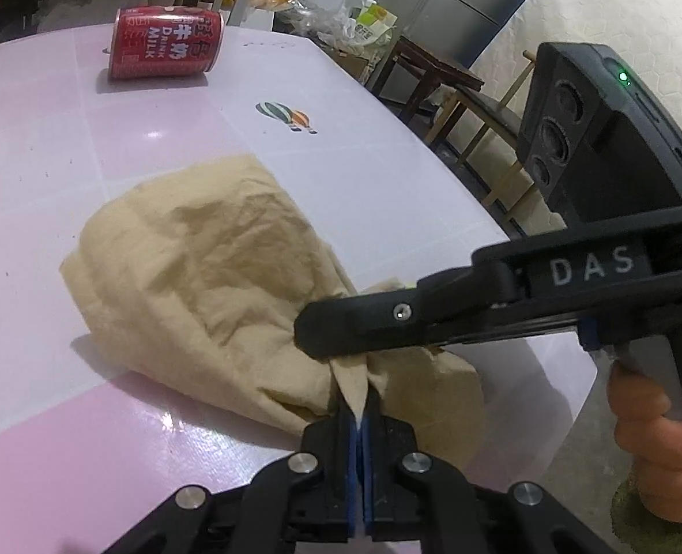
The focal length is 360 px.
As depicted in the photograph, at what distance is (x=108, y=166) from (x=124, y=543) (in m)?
0.180

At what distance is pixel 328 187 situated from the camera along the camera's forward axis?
0.698 feet

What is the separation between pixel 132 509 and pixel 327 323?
88mm

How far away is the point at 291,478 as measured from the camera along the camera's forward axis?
6.9 cm

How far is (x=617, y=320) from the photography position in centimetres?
8.7

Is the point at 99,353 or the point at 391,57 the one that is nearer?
the point at 99,353

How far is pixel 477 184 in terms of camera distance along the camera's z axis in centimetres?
157.6

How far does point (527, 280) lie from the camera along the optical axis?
0.081m

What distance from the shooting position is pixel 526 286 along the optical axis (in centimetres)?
8.1

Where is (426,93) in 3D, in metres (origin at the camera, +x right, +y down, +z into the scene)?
(0.327, -0.732, 1.234)

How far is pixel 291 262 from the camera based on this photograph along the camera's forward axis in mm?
119

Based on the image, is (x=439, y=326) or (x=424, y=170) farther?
(x=424, y=170)

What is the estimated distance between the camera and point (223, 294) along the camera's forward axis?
109 millimetres

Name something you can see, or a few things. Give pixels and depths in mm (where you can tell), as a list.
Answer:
- pink bench (6, 244)
- crumpled tan paper bag (213, 267): 108 mm
- red milk can (165, 42): 207 mm

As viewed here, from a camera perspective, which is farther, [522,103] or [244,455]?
[522,103]

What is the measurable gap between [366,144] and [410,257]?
0.412ft

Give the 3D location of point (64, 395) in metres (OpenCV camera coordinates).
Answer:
(-0.093, 0.037, 0.086)
